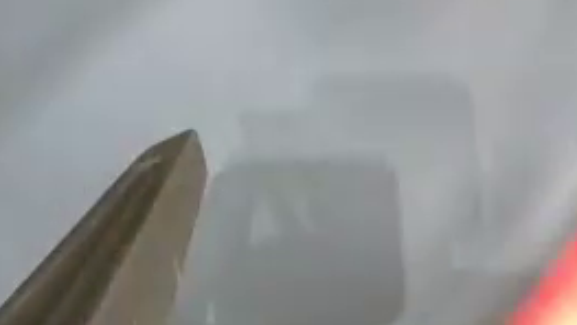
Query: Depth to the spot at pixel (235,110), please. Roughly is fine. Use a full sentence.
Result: The depth of the spot at pixel (235,110) is 9in.
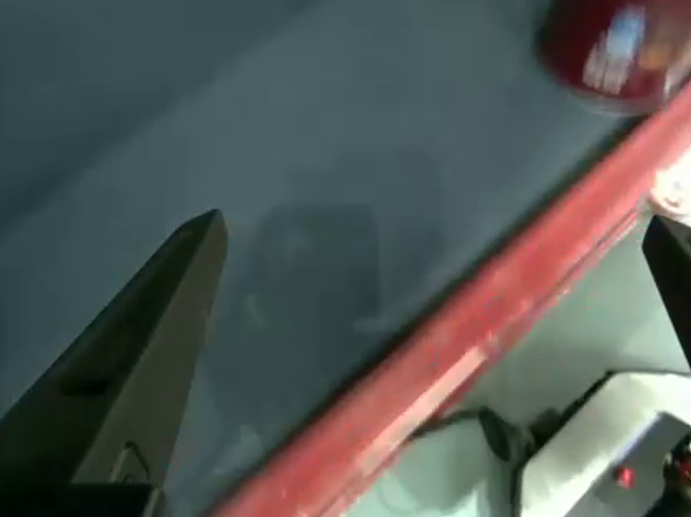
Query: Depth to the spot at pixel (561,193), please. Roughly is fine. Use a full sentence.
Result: The depth of the spot at pixel (561,193) is 9in.
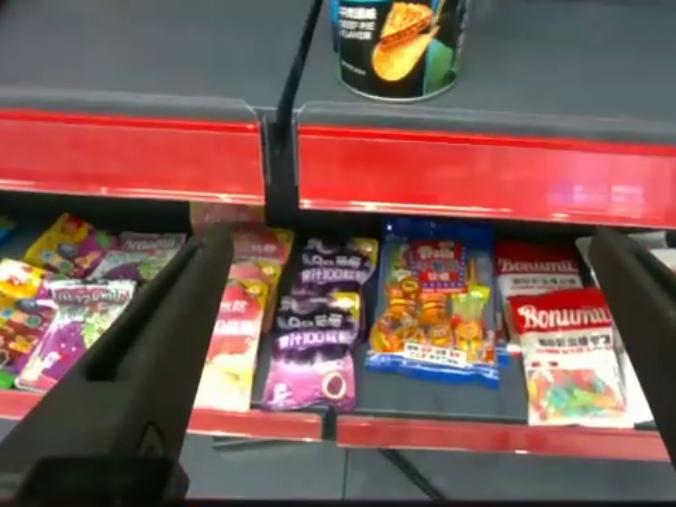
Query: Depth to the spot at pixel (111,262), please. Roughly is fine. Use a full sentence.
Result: The depth of the spot at pixel (111,262) is 27in.
